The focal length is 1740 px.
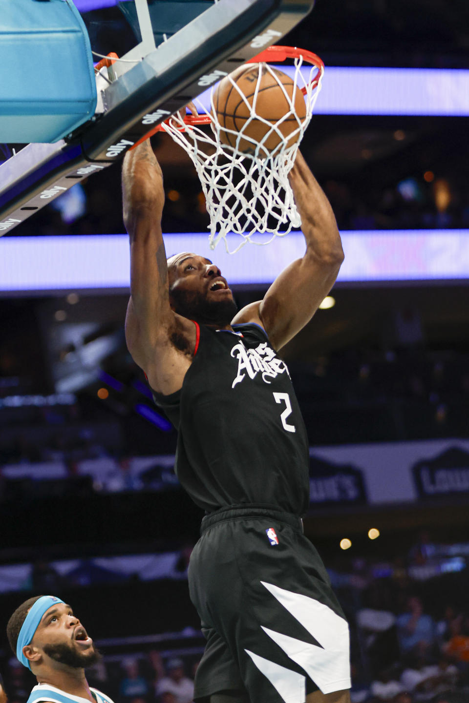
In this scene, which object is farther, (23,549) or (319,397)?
(319,397)

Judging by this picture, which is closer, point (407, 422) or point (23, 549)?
point (23, 549)

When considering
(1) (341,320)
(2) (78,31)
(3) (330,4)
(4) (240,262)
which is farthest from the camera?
(1) (341,320)

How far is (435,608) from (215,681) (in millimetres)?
15669

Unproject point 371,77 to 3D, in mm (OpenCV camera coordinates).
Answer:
(1404, -2820, 17922)

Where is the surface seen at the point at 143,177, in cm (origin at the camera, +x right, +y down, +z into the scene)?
(-29, -55, 556)

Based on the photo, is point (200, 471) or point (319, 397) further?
point (319, 397)

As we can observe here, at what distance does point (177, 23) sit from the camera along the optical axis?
454cm

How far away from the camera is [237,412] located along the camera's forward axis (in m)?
5.56

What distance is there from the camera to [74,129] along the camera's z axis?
15.8ft

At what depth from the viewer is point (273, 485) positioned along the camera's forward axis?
546 cm

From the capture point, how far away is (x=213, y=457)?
216 inches

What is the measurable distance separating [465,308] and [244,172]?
2333cm

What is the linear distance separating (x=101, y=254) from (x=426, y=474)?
26.7ft

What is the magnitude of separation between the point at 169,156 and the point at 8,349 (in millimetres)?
5320

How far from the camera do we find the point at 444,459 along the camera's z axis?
76.8 feet

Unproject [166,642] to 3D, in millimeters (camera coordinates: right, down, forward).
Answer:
(-715, 3051, 18281)

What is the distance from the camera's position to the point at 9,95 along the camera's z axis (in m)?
4.61

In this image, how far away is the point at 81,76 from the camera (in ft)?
15.6

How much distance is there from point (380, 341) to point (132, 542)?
957 centimetres

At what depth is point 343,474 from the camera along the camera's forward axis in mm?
22500

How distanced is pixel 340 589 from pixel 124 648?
340cm

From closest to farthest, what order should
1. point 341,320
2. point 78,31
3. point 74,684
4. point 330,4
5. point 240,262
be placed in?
point 78,31 → point 74,684 → point 240,262 → point 330,4 → point 341,320
